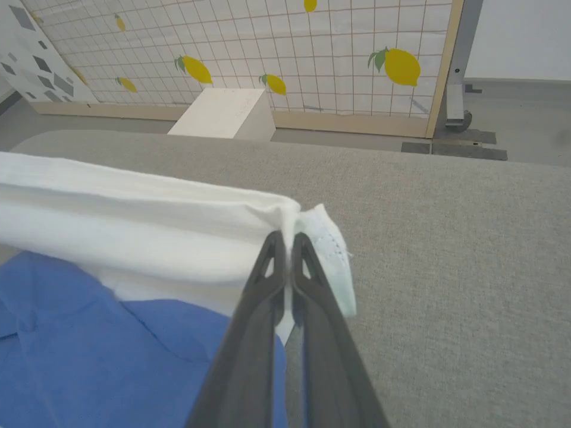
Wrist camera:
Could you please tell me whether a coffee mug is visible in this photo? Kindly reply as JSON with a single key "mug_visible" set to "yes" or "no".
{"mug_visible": "no"}
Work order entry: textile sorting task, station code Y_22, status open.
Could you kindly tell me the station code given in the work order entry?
The station code given in the work order entry is Y_22.
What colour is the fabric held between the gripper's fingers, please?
White
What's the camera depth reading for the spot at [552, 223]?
~23.8 centimeters
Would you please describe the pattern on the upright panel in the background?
It has a grid of thin lines with yellow lemons and green leaves on a white background.
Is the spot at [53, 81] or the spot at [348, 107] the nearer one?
The spot at [348, 107]
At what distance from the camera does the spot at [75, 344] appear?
~22.2 centimeters
